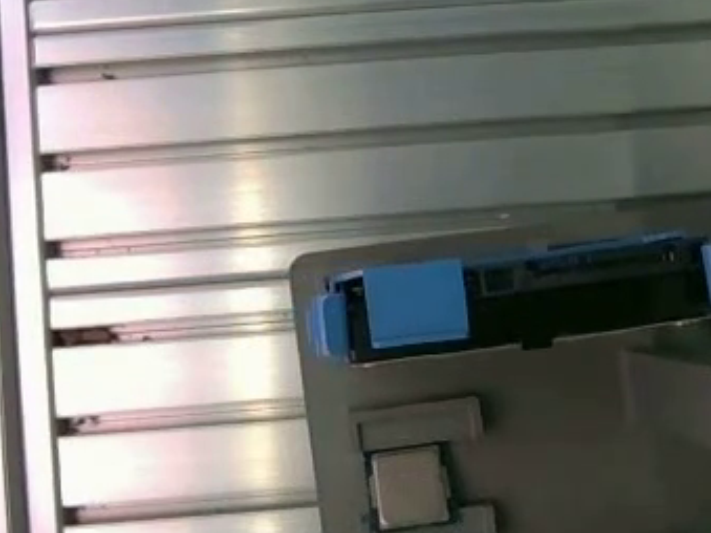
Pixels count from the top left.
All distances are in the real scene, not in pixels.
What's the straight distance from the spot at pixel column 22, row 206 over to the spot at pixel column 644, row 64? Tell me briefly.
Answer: Just about 29.3 centimetres.
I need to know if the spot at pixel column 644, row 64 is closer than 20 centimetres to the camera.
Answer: no
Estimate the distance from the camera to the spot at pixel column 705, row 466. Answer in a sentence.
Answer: The camera is 36.6 centimetres from the spot at pixel column 705, row 466.
